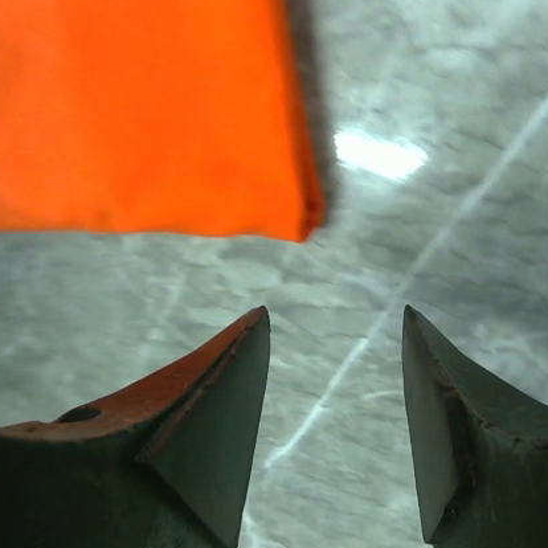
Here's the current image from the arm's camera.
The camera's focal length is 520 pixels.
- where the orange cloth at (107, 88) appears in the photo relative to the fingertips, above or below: above
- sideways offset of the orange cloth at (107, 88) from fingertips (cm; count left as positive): +7.7
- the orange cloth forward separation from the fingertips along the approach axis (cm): 7.2
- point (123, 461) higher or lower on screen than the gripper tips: lower
